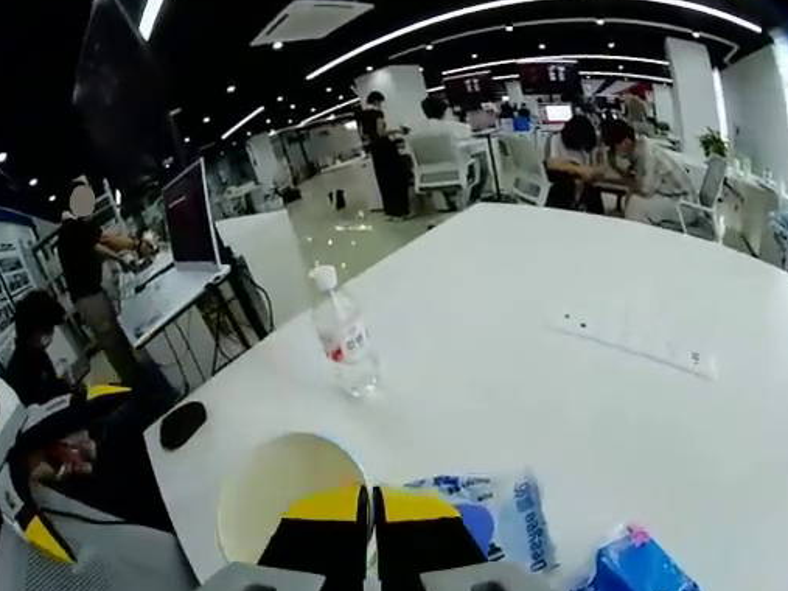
Tell me if the bottle at (344, 338) would slide into a 5 inches opening without touching the sides. True or false?
Answer:
True
Based on this photo, what's the distance between the blue wrapper at (499, 509) and the bottle at (344, 338)? Round it. Tell me briefly.
Answer:
10 inches or so.
